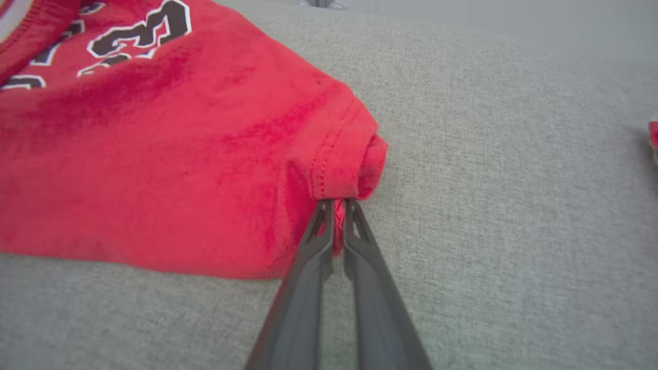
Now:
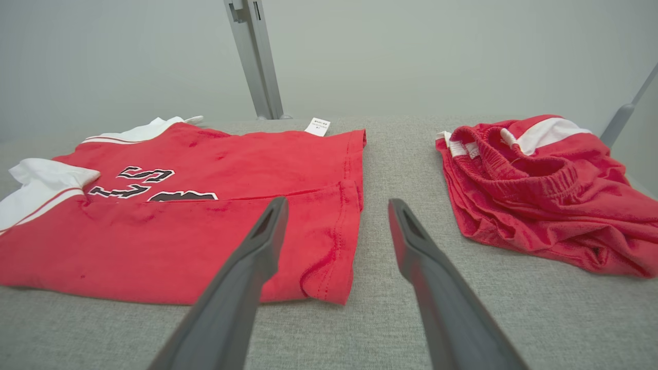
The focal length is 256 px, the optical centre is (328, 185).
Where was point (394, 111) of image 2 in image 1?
[496, 25]
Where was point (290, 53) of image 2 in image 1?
out of view
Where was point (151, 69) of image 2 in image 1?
out of view
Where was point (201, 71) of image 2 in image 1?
out of view
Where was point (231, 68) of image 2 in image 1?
out of view
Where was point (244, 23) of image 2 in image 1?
out of view
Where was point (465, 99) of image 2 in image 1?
[604, 31]
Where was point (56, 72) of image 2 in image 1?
out of view
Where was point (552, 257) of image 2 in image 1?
out of view
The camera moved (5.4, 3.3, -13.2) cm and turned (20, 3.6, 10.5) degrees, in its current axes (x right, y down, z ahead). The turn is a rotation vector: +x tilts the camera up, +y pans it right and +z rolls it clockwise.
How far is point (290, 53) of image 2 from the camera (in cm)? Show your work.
Same point in image 1: out of view, so can't triangulate
Estimated depth ≈ 60.1 cm
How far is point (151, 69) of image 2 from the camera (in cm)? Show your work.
Same point in image 1: out of view, so can't triangulate
Estimated depth ≈ 62.9 cm
